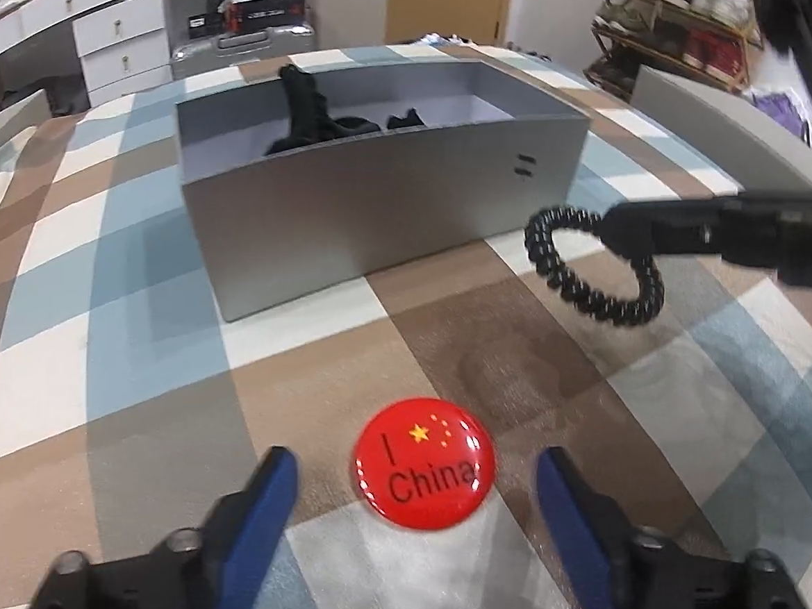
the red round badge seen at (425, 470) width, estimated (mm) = 42
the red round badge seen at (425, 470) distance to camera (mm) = 124
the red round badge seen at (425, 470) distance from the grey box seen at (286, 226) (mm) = 95
